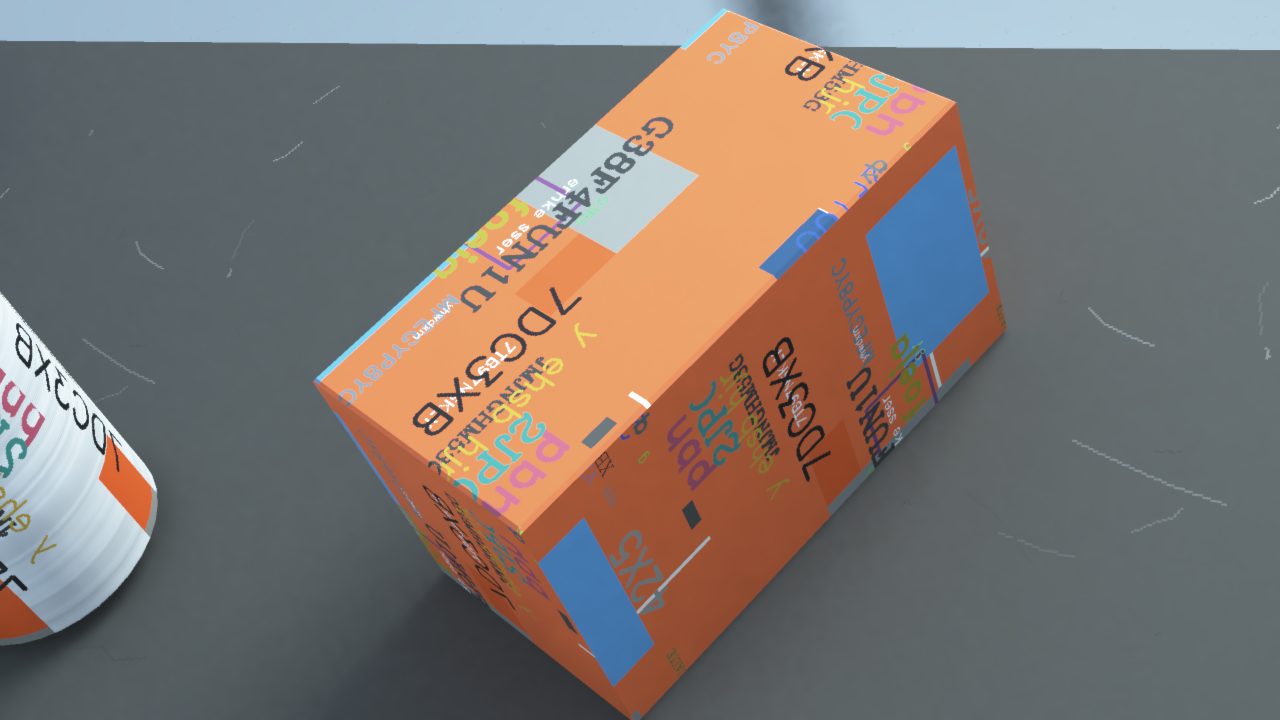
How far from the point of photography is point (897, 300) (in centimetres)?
37.2

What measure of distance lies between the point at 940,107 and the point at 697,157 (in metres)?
0.05

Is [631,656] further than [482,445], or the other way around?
[631,656]

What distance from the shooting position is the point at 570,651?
0.37m

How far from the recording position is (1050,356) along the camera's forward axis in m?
0.40

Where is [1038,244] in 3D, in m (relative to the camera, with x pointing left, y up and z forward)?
(-0.094, 0.027, 0.423)

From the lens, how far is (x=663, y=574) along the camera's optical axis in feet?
1.17

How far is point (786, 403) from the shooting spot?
36.0 centimetres

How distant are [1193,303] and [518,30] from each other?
180.7 centimetres

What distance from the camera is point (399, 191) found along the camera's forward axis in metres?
0.51

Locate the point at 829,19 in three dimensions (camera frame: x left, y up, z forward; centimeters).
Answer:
(-21.0, 37.8, 198.5)

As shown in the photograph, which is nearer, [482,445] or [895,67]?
[482,445]

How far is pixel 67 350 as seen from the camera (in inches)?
19.86

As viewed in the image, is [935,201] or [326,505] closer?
[935,201]

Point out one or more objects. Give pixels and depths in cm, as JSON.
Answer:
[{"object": "box", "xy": [679, 350], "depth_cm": 33.6}]

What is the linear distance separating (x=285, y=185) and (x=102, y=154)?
0.251 ft

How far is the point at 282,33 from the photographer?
229.0cm

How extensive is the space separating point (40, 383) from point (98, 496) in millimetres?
33
